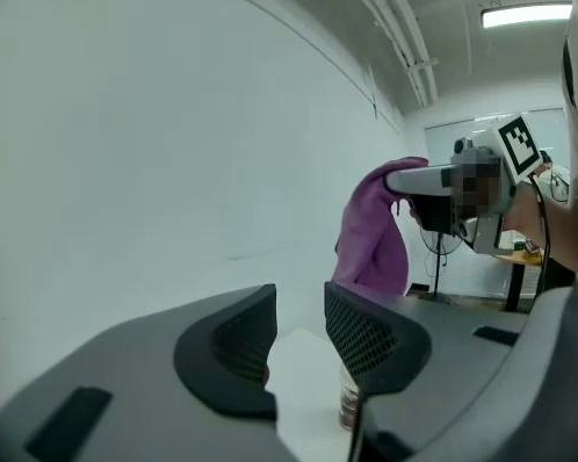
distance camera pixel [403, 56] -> 989 millimeters, roughly.
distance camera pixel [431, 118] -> 1765 millimeters, roughly.
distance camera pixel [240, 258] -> 537 millimeters, roughly.
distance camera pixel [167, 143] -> 357 millimeters, roughly.
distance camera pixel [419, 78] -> 1274 millimeters, roughly.
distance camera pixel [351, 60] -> 1006 millimeters, roughly.
